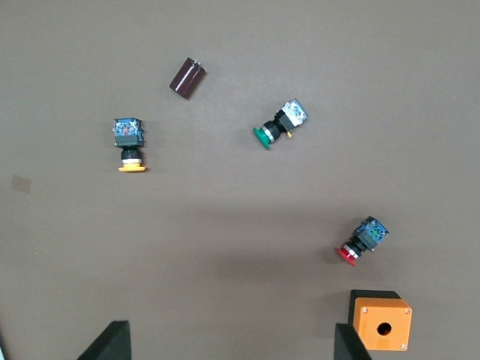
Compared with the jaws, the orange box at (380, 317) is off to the right.
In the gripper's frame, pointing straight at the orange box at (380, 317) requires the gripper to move down.
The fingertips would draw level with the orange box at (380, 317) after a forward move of 0.35 m.
